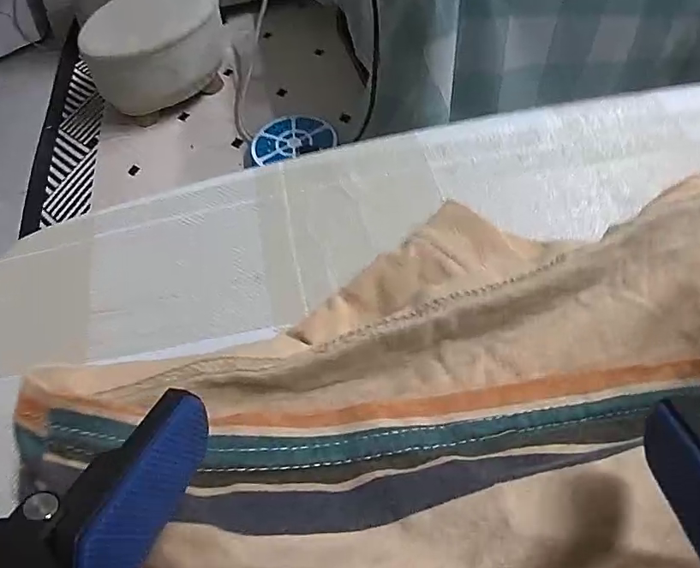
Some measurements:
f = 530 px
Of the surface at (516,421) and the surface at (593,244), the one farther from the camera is the surface at (593,244).
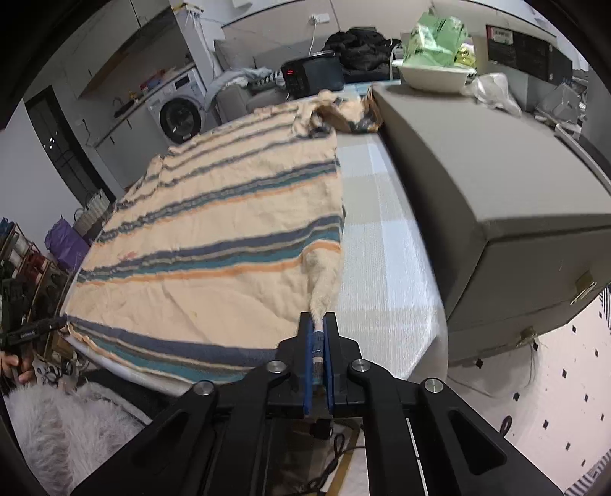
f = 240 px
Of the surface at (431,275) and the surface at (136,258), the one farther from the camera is the surface at (136,258).
